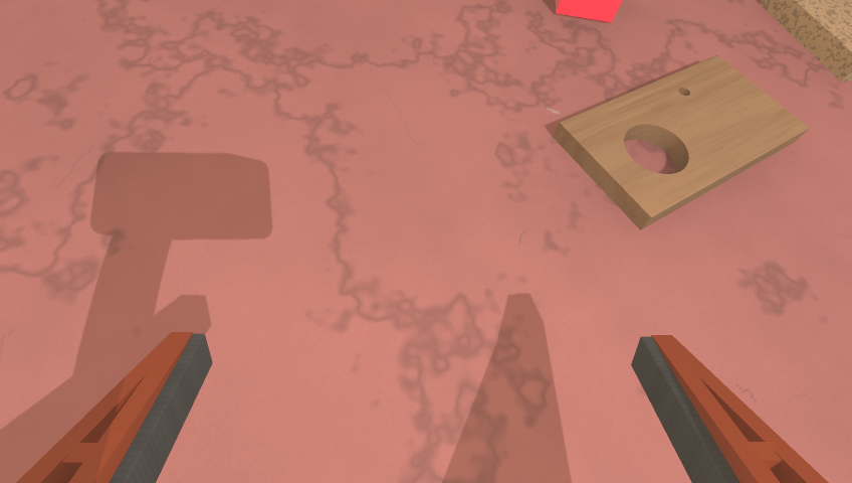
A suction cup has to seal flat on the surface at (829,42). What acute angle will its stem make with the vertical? 90 degrees.
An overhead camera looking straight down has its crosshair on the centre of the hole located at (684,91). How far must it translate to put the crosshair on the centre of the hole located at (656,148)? 37 mm.
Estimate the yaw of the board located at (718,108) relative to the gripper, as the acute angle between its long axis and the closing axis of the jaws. 31 degrees.
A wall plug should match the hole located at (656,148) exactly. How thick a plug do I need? 23 mm.
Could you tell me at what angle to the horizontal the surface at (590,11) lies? 90 degrees.
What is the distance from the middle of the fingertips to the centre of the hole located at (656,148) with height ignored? 121 mm.
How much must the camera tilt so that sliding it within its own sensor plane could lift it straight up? 58 degrees.
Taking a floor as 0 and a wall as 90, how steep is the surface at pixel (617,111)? 0 degrees.
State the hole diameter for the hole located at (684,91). 5 mm.
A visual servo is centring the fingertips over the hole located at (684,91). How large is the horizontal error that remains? 157 mm.
